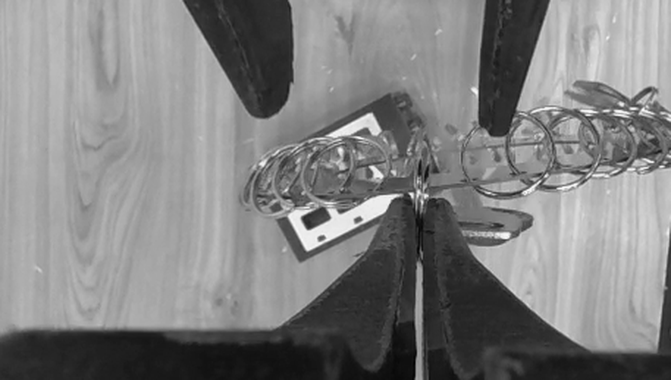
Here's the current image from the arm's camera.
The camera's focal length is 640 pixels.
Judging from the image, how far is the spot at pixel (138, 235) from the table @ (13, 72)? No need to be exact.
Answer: Approximately 5 inches.
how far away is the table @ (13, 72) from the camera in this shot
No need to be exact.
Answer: I'd say 18 inches.
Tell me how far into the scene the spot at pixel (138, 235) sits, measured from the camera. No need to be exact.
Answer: The camera is 18 inches from the spot at pixel (138, 235).
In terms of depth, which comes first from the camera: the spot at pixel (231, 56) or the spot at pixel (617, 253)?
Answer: Looks like the spot at pixel (231, 56).
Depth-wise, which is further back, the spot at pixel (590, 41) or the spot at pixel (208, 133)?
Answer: The spot at pixel (208, 133) lies farther out.
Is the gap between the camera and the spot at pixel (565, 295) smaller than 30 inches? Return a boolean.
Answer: true
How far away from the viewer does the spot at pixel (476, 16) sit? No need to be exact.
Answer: Maybe 14 inches.
